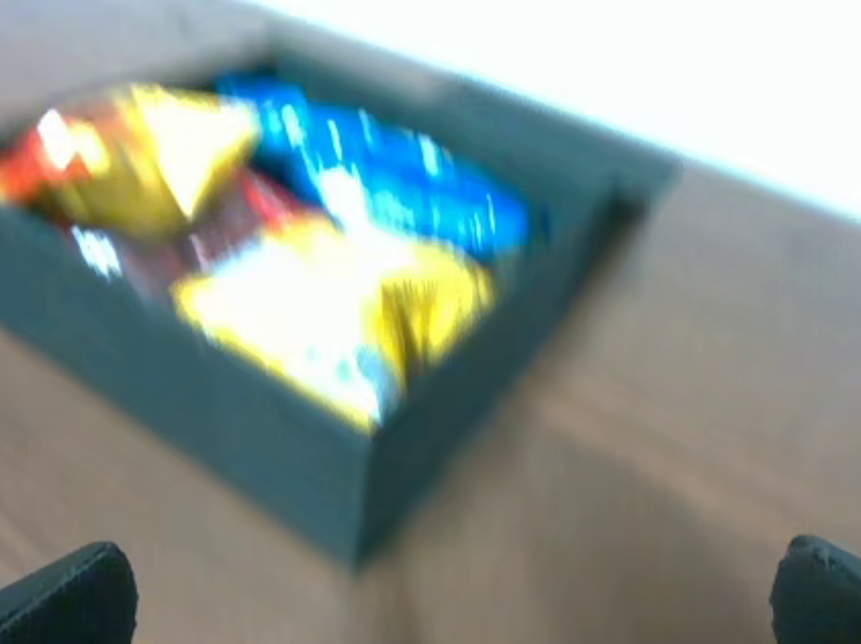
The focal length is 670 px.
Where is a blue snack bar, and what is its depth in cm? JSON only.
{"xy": [434, 199], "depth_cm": 30.8}
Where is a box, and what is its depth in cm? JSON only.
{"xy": [338, 481], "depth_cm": 19.8}
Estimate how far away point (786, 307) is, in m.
0.39
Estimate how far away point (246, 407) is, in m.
0.21
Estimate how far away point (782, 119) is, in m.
0.49
